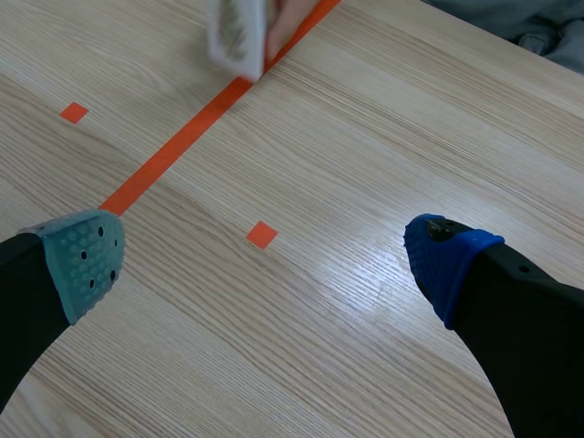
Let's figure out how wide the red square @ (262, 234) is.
The red square @ (262, 234) has a width of 19 mm.
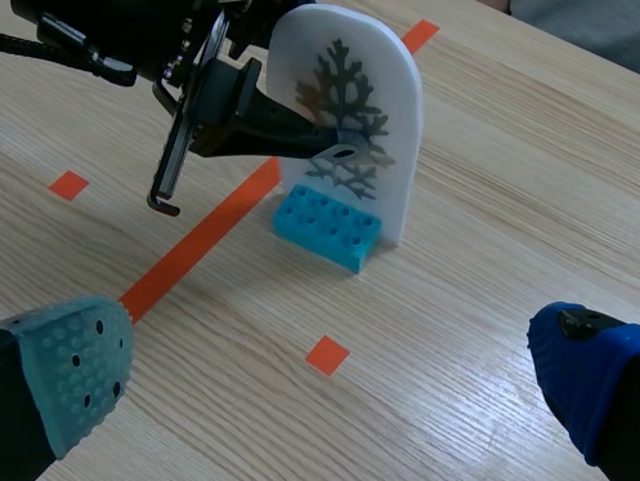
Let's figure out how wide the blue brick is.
The blue brick has a width of 36 mm.
